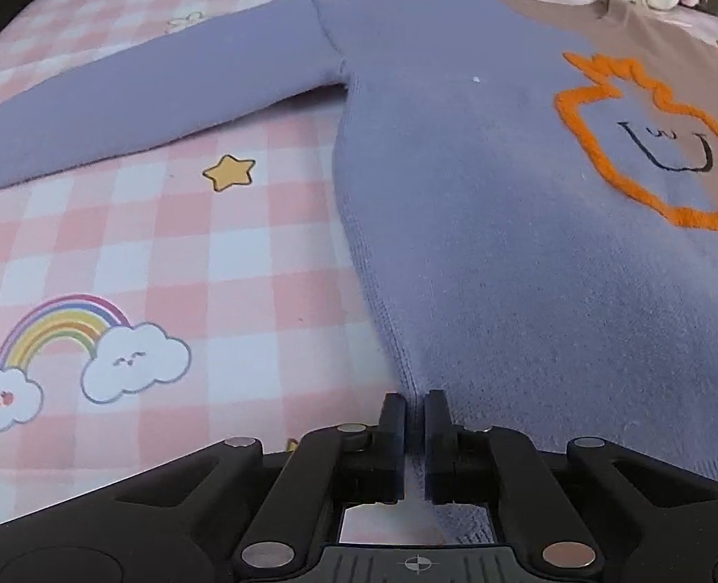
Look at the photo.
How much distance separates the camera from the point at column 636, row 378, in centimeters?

Around 16.4 cm.

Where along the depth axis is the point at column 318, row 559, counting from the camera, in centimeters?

6.3 cm.

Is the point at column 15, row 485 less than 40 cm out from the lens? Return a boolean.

True

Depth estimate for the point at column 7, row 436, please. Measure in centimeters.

About 15.5 cm.

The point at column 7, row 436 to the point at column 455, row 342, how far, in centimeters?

The distance is about 17.2 cm.

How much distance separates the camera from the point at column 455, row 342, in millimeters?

Roughly 173 mm.

